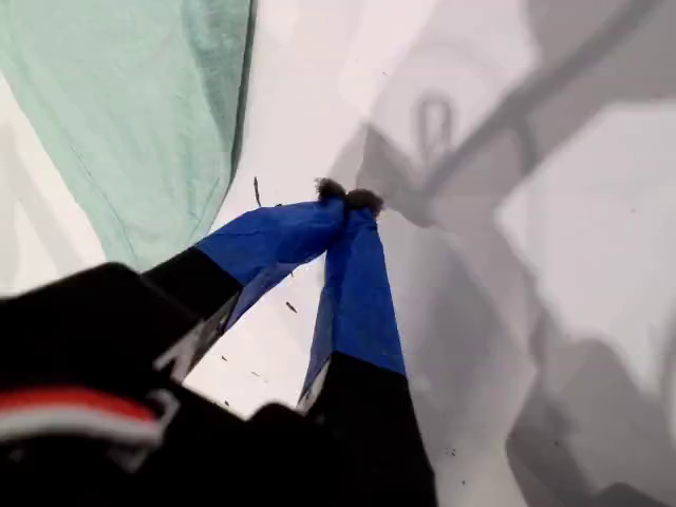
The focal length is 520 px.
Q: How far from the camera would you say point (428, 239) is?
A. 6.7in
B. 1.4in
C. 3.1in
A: A
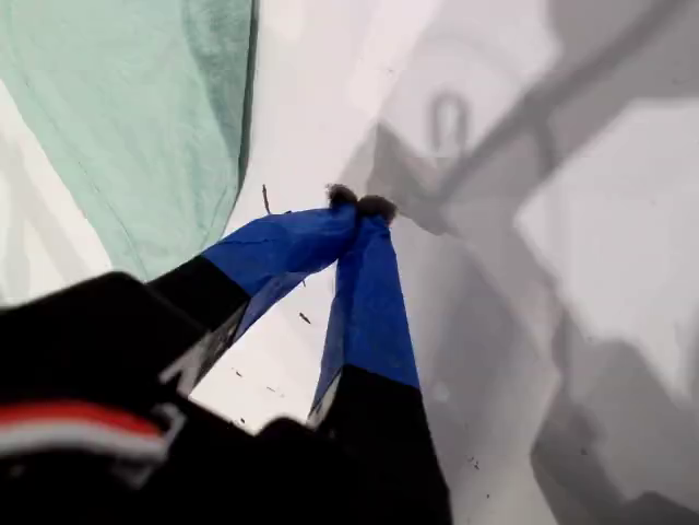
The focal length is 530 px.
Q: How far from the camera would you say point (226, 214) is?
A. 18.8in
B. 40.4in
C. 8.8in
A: C
